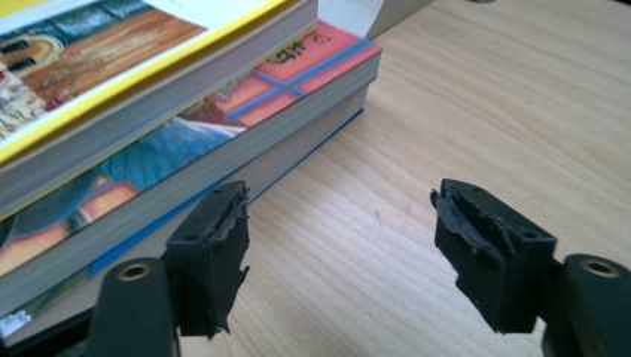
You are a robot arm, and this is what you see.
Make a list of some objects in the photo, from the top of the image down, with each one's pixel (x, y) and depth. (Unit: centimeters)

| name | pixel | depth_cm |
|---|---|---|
| thick book | [81, 82] | 12.7 |
| thick book | [66, 231] | 10.8 |
| thick book | [79, 292] | 11.8 |

